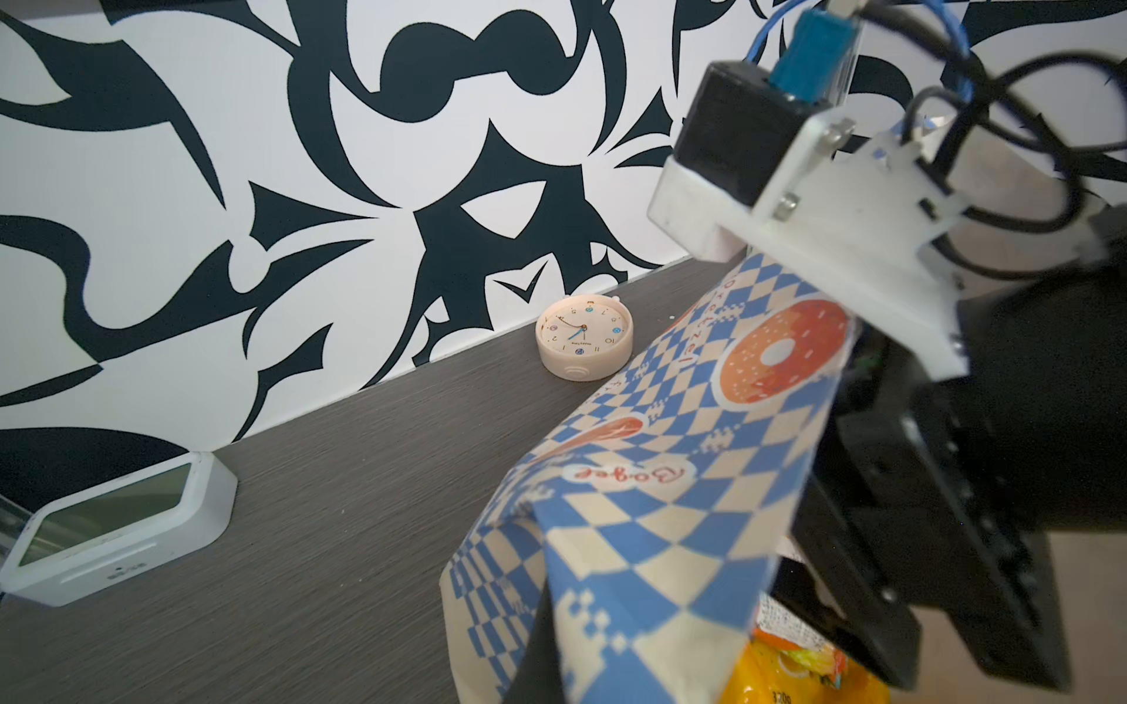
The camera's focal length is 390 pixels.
Is the width of the round clock above 0.2 meters? No.
Give me the depth of the round clock. Round it. Estimated at 0.50 meters.
